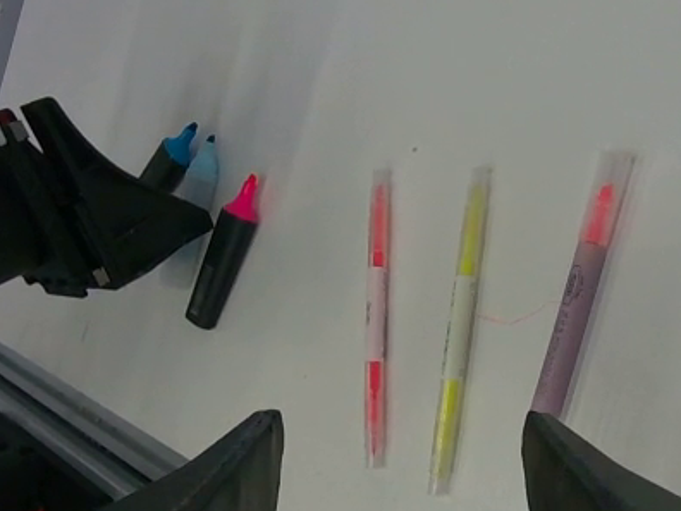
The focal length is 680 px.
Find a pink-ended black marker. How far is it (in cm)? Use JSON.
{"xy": [236, 226], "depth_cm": 40.3}
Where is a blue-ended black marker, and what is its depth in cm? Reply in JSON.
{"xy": [167, 166], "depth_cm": 45.5}
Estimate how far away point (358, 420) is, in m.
0.345
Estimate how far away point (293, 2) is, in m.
0.422
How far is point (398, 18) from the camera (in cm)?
36.7
